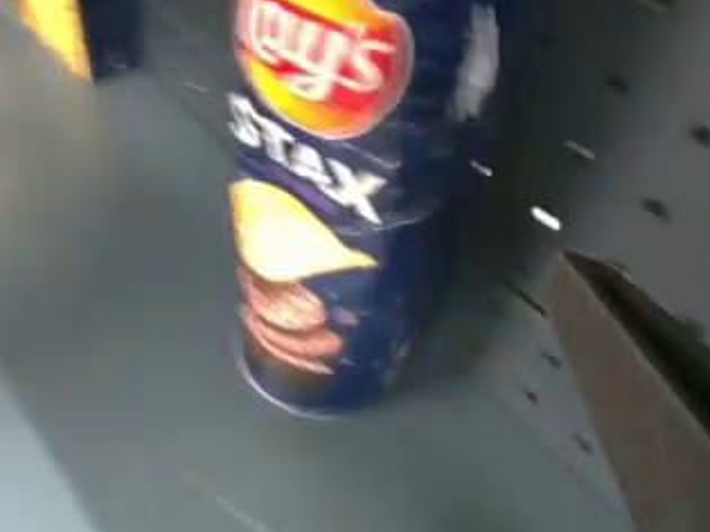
Q: Looking at this photo, what's the depth of pixel [413, 125]?
Options: 38 cm | 18 cm
A: 18 cm
Q: Is pixel [616, 303] in front of pixel [291, 37], as seen from the camera?
Options: No | Yes
A: Yes
Q: So how far away from us is pixel [201, 192] in this picture?
Options: 35 cm | 133 cm | 68 cm | 259 cm
A: 35 cm
